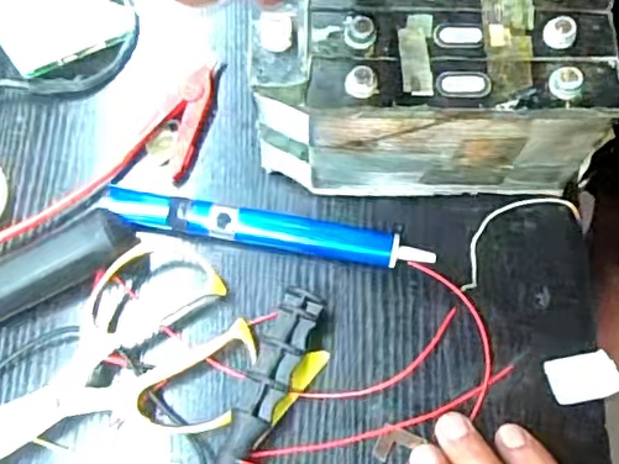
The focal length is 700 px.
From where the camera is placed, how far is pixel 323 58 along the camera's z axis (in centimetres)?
33.2

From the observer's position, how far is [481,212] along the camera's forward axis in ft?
1.34

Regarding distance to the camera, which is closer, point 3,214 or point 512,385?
point 512,385

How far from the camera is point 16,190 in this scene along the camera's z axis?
16.58 inches

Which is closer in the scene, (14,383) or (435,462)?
(435,462)

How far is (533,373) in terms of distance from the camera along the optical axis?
38.3 centimetres

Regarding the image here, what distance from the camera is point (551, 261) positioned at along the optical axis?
400mm

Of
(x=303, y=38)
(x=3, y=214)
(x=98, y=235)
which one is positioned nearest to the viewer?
(x=303, y=38)

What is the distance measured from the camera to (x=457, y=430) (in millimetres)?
363

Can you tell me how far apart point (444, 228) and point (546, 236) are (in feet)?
0.20

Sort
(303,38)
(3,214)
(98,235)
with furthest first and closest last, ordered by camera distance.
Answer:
1. (3,214)
2. (98,235)
3. (303,38)

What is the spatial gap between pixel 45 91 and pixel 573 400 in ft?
1.18

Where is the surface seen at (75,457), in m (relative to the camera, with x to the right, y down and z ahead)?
(-0.125, 0.121, 0.376)

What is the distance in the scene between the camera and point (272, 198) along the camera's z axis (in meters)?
0.42

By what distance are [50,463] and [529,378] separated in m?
0.26

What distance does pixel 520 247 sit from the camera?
1.322ft

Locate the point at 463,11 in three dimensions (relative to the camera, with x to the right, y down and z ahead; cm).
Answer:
(7.6, -10.8, 34.1)

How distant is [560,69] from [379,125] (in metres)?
0.09

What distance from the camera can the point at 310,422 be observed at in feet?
1.25

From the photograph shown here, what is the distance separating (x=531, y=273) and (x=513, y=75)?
0.412 ft

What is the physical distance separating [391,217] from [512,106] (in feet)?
0.36

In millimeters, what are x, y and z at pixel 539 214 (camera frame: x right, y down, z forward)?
(134, -10, 405)

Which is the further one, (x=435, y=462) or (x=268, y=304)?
(x=268, y=304)
